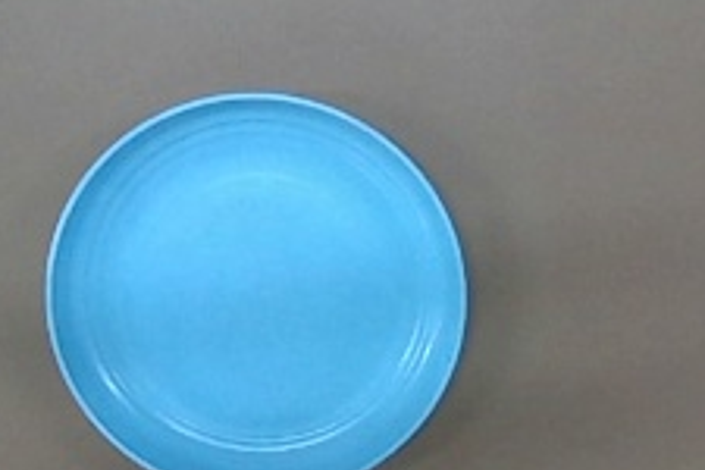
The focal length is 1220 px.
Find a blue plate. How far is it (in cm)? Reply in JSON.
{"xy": [258, 296], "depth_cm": 59.8}
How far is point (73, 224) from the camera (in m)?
0.57
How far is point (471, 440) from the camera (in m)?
0.62
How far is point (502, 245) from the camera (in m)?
0.60
